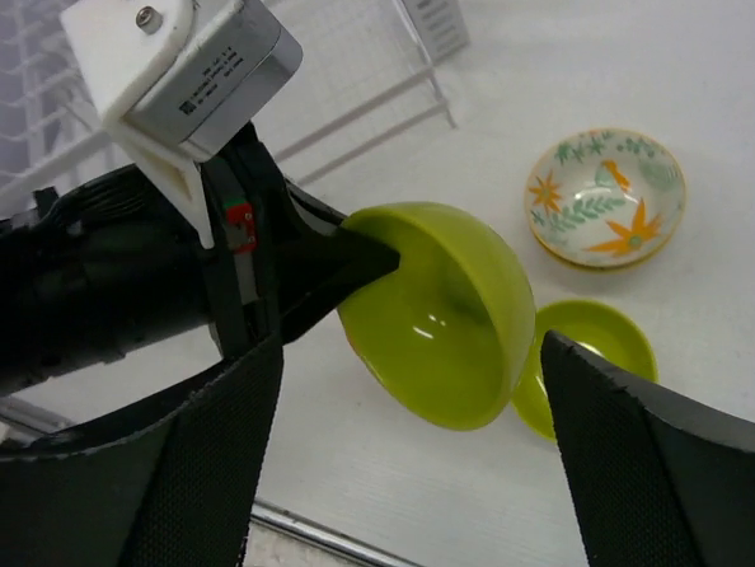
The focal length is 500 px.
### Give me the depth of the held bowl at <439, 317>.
27.6 cm

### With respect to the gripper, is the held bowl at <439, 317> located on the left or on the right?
right

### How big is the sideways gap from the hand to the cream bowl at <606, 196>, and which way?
right 16.6 cm

